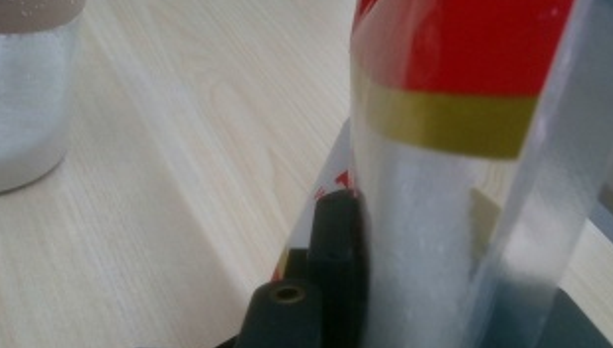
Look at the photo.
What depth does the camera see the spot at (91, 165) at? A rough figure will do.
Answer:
As far as I can tell, the spot at (91, 165) is 0.22m from the camera.
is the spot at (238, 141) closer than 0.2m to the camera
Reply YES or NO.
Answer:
NO.
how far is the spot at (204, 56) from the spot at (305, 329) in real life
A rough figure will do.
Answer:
Measured in 3D, the distance from the spot at (305, 329) to the spot at (204, 56) is 0.30m.
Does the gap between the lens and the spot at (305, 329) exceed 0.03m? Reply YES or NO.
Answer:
YES.
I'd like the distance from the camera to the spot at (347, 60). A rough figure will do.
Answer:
Seen from the camera, the spot at (347, 60) lies at a depth of 0.43m.
